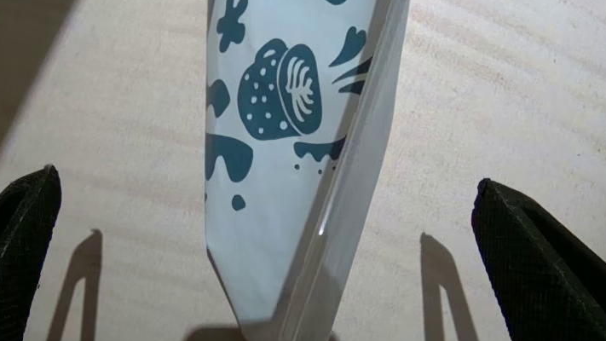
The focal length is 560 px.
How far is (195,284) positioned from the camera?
159 millimetres

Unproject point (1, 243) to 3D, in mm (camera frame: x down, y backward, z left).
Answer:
(12, -86, 51)

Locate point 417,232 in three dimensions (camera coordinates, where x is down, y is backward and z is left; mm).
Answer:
(19, -171, -33)

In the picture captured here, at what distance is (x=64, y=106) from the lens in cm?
17.0

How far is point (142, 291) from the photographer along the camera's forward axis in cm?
15.7

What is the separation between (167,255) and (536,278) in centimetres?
9.9

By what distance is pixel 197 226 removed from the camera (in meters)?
0.164

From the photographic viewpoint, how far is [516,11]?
19.7 cm

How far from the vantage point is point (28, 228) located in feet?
0.316

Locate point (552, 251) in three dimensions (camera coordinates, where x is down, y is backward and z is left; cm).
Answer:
(1.4, -10.2, -4.3)

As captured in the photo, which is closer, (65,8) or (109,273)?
(109,273)

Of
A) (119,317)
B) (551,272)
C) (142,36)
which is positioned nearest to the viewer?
(551,272)

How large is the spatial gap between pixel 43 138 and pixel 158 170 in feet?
0.126

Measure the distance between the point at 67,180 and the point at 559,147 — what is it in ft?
0.499

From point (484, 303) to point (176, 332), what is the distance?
0.090 m

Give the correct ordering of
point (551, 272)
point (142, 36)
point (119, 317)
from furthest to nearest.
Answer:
point (142, 36), point (119, 317), point (551, 272)

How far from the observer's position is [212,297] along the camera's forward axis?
159 mm

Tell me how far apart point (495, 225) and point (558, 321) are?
0.028 m

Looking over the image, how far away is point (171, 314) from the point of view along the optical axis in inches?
6.13

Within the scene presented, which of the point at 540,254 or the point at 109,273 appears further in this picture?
the point at 109,273

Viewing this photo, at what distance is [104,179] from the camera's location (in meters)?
0.165
